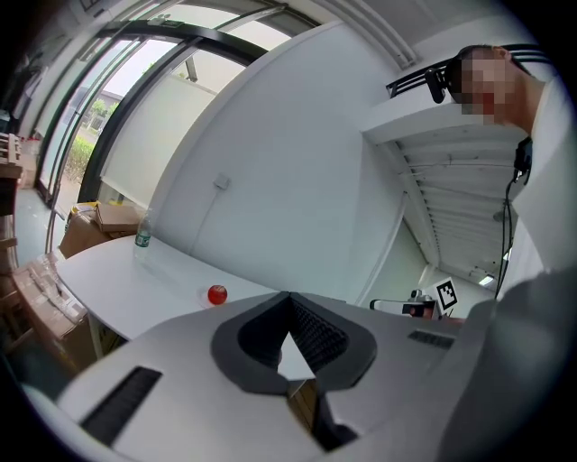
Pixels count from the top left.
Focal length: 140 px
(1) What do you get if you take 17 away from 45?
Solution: Taking 17 away from 45 leaves 28.
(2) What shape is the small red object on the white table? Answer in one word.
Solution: Round
(3) Between point (408, 291) and the apple at pixel (217, 294), what's closest to the camera?
Solution: apple at pixel (217, 294)
(4) Guess how far point (352, 166) is from the lens. Answer in cm. Leave out the unit.
Solution: 112.7
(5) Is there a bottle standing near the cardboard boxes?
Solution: Yes, a clear bottle with a green label is standing beside them.
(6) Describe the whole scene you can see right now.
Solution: I'm looking through a wide, fisheye-style view at a white table against a white wall, with a red round object and a bottle on it and my dark gripper in the foreground. Cardboard boxes and tall glass windows or doors are on the left. A person in a light top, wearing something dark on their head, is on the right.
